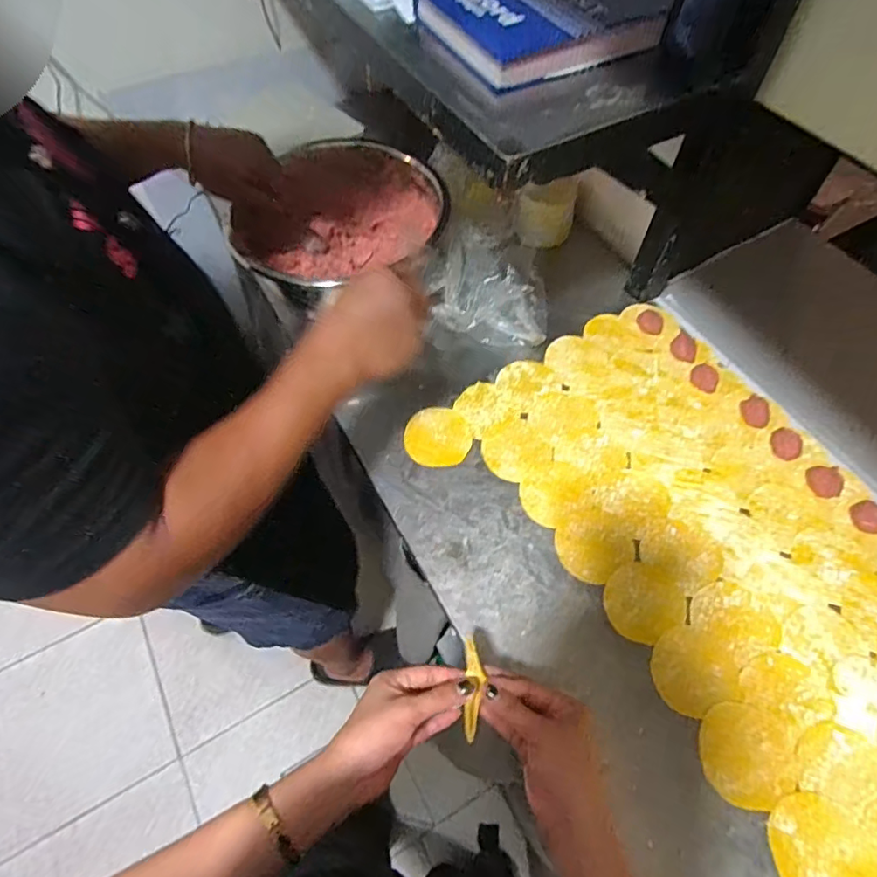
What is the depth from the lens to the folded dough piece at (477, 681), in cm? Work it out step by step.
Opposite edges: (472, 636), (469, 743)
Physical span across the line of sight ≈ 8.8 cm
Span in the image = √((472 - 469)² + (743 - 636)²) = 107 px
Focal length ≈ 520 px
Depth = focal length · physical span / span in the image = 520 · 8.8 / 107 = 42.8 cm
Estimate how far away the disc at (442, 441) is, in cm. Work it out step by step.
Opposite edges: (403, 437), (473, 437)
Physical span across the line of sight ≈ 8.7 cm
Span in the image = 473 - 403 = 70 px
Depth = focal length · physical span / span in the image = 520 · 8.7 / 70 = 64.6 cm
